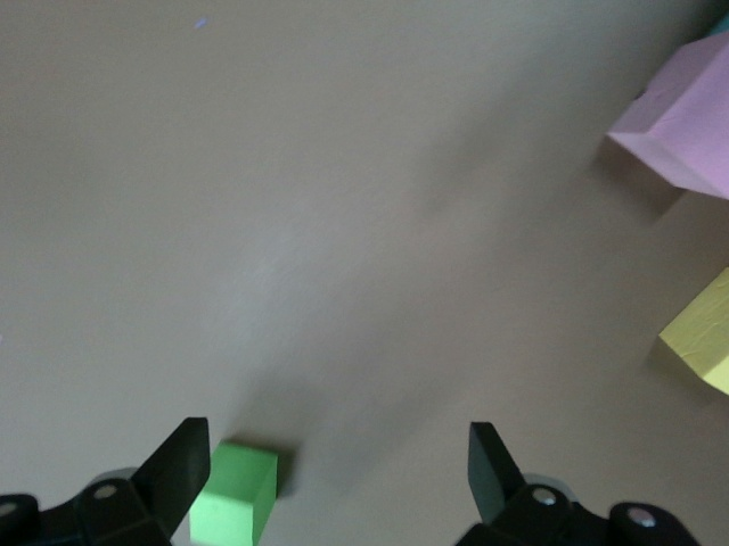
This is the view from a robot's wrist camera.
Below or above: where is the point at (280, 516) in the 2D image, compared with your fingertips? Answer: below
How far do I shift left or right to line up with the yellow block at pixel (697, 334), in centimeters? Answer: right by 22.9
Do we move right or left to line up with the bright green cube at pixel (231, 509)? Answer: left
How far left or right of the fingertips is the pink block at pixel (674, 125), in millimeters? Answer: right by 167
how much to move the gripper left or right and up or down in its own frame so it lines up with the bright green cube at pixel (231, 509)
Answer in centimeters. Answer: left by 10.3; down by 14.8
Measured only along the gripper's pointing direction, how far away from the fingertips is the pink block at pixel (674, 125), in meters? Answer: 0.072
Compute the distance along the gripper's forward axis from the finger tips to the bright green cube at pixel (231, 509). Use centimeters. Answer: 18.8
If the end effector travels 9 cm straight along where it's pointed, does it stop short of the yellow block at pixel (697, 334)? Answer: yes
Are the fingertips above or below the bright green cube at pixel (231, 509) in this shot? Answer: above
